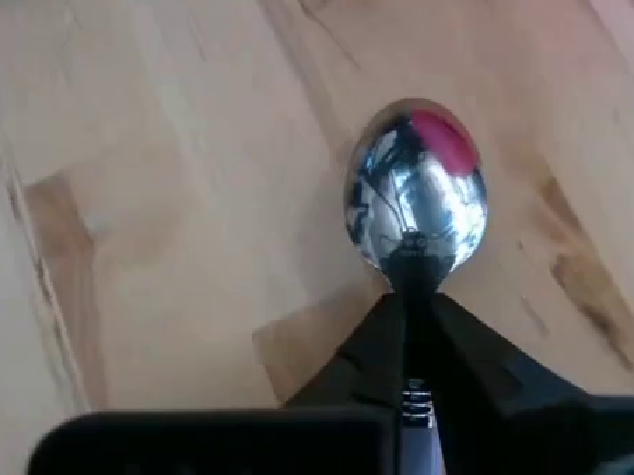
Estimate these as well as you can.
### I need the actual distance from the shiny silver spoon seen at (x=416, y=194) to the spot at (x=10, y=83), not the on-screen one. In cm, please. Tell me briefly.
~12.3 centimetres

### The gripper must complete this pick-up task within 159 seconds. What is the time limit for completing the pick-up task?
159 seconds

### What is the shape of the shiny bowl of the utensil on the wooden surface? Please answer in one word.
Oval

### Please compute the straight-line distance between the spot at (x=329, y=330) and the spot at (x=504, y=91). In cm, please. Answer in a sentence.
The distance is about 7.7 centimetres.

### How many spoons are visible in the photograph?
There is one spoon visible.

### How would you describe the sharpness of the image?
The image is somewhat soft and blurry, particularly in the dark gripper parts at the bottom.

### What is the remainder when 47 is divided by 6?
The remainder is 5.

